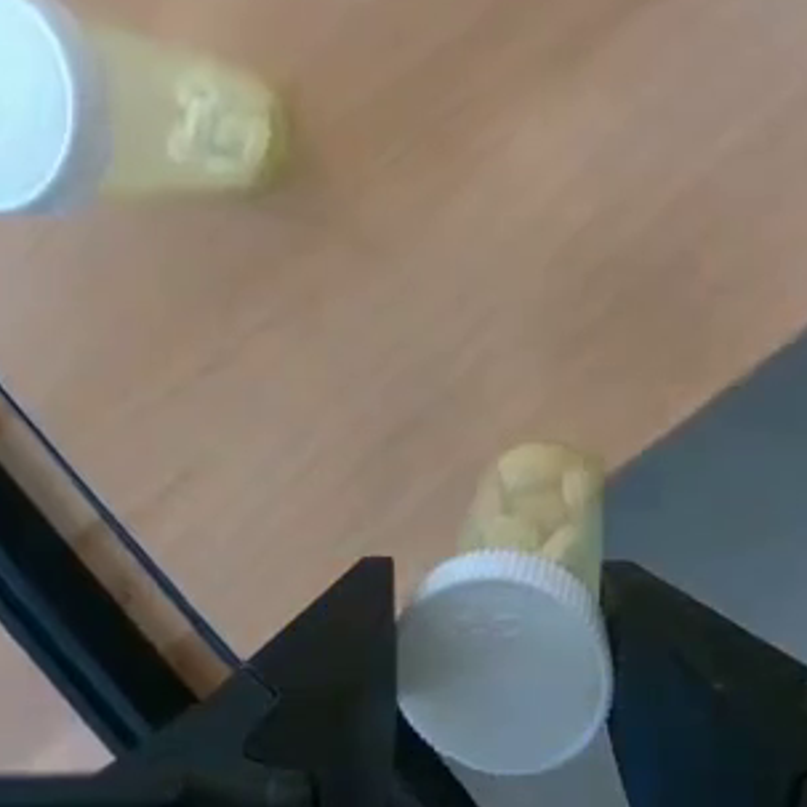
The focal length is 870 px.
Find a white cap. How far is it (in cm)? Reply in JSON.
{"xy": [504, 635], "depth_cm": 9.9}
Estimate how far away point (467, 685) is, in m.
0.101
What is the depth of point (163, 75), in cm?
12.5
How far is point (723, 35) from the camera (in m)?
0.130
